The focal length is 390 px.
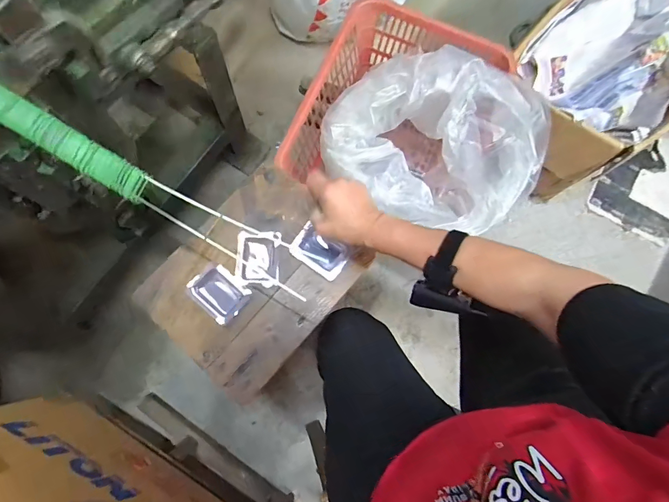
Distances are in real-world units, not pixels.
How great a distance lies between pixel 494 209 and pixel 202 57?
2.095 ft

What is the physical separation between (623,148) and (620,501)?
3.319 feet

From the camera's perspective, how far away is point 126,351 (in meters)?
1.00

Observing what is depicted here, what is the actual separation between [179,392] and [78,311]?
32.1 centimetres

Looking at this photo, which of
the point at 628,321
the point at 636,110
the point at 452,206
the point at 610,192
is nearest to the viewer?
the point at 628,321

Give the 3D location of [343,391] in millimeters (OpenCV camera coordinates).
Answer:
(12, 224, 620)

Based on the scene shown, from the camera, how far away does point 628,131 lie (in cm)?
99.0

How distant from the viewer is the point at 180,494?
637 millimetres

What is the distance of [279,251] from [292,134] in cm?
30.6

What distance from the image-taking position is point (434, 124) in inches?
30.72

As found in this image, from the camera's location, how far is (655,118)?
110.4cm

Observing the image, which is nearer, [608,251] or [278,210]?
[278,210]

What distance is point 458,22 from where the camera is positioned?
1.78 m

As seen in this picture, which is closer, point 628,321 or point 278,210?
point 628,321

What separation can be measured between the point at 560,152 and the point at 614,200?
0.47 m

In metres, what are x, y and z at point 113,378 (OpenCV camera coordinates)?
(-0.585, 0.336, 0.999)

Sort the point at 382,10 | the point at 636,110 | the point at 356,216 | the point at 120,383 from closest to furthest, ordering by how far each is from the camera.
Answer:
the point at 356,216 → the point at 382,10 → the point at 120,383 → the point at 636,110

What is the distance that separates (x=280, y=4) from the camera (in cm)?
115.1

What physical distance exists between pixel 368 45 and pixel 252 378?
2.717 ft

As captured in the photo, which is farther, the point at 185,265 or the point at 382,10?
the point at 382,10

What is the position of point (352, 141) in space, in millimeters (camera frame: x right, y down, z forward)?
(34, -216, 767)

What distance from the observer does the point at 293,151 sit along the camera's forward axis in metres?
0.82

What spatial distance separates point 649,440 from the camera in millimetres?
246
